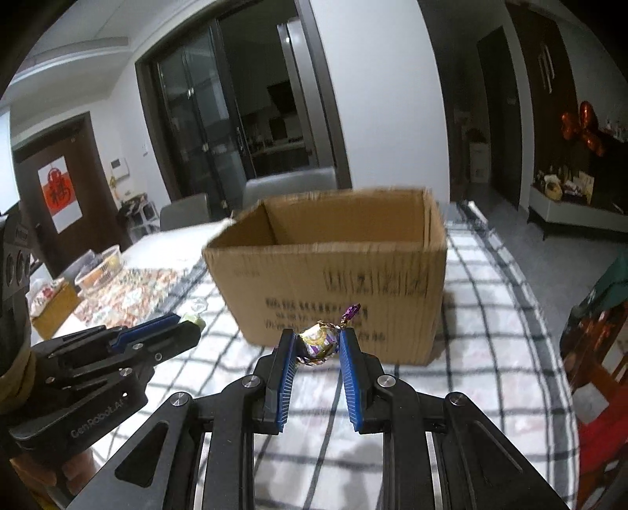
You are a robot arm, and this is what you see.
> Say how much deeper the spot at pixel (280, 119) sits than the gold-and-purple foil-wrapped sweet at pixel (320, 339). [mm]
I'd say 3058 mm.
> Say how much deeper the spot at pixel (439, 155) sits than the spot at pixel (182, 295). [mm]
I'd say 660 mm.
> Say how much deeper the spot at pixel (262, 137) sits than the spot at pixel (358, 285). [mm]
I'd say 3218 mm.
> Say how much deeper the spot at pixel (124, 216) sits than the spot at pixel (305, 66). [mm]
I'd say 621 mm.
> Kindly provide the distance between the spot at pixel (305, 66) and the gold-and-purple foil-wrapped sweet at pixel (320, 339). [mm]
My estimate is 1640 mm.
